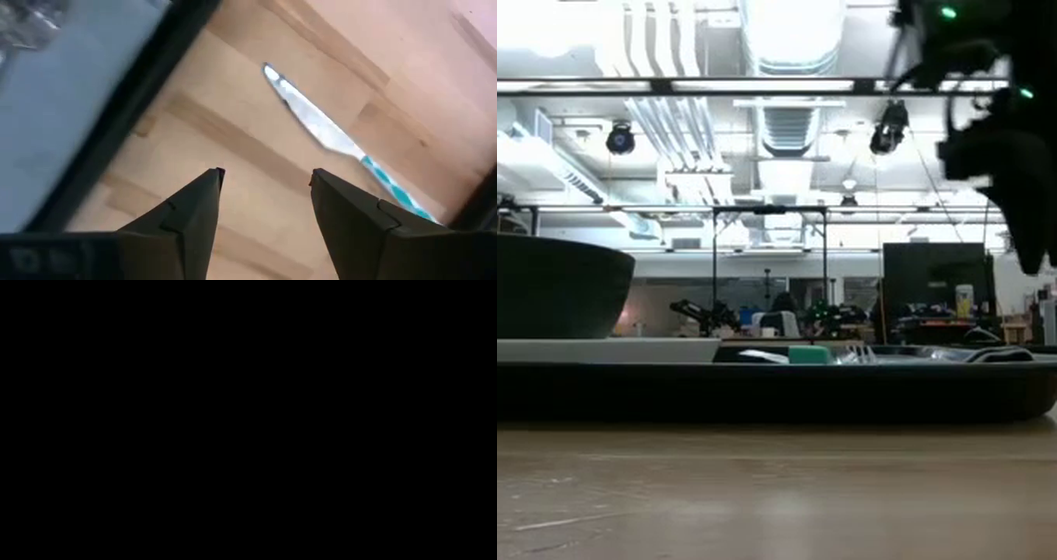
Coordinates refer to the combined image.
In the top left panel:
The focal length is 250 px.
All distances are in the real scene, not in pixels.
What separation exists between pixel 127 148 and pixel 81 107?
0.127 ft

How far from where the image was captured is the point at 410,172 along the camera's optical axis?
0.743ft

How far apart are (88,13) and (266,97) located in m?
0.12

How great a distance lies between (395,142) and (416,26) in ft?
0.31

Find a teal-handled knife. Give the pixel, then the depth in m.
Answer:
(326, 132), 0.205 m

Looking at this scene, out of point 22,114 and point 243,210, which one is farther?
point 243,210

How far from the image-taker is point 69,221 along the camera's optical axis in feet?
0.60

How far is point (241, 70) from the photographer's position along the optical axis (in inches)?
7.20

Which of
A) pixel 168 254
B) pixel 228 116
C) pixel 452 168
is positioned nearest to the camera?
pixel 168 254

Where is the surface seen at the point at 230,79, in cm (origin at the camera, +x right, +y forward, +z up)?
(-1.1, 18.3, 4.3)

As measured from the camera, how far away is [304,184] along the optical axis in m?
0.21

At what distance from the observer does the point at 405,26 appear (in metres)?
0.20

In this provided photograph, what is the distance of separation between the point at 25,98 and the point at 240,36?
14.2 centimetres

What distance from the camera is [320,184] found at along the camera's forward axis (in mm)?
95

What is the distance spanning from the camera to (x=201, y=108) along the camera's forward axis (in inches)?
7.25

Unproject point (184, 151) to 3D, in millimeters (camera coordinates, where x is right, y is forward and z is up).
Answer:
(-46, 189, -9)

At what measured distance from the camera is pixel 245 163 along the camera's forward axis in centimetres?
19.9

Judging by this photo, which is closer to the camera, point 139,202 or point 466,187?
point 139,202
